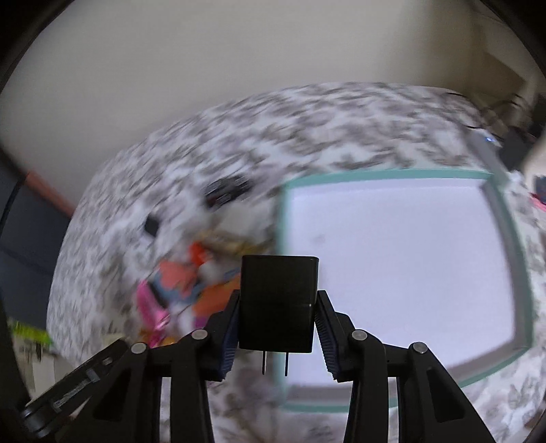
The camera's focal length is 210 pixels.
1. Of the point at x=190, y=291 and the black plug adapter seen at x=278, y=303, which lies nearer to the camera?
Pretty sure it's the black plug adapter seen at x=278, y=303.
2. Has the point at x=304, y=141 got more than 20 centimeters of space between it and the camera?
yes
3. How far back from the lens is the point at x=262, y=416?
Close to 15.5 centimeters.
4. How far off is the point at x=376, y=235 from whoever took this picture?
About 20.5 centimeters from the camera.
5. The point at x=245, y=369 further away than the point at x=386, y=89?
no
